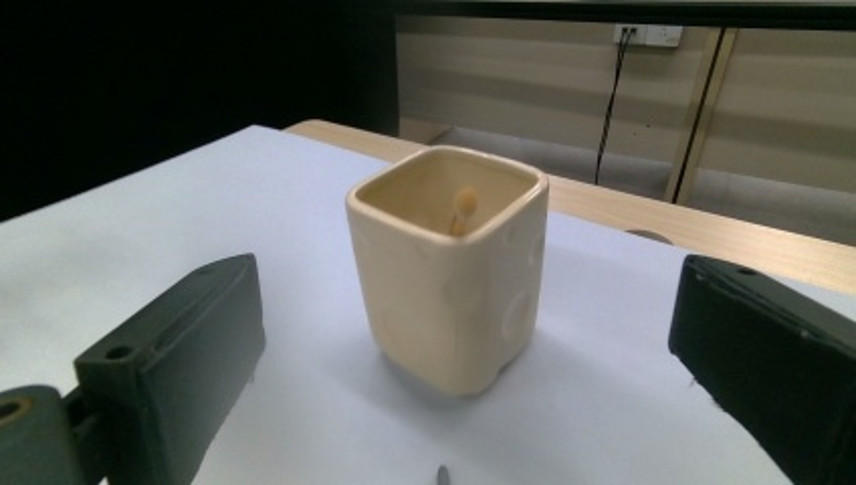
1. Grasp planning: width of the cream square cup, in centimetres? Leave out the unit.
9.7
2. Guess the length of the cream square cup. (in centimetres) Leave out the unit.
13.8
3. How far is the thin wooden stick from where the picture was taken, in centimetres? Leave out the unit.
26.1
